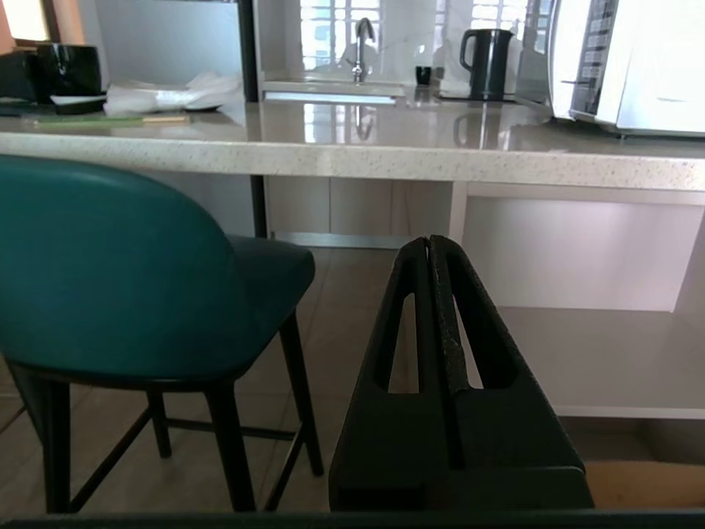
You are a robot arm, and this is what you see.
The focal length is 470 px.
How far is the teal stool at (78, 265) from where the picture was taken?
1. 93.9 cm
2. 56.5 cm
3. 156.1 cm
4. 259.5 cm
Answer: 2
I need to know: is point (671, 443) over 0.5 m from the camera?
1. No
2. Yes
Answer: 2
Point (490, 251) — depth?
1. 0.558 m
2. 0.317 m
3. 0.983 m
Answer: 3
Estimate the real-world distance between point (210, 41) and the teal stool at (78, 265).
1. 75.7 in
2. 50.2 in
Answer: 1
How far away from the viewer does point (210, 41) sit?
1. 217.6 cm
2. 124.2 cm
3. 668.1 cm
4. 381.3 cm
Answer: 1
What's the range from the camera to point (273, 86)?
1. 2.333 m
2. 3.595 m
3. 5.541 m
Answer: 1
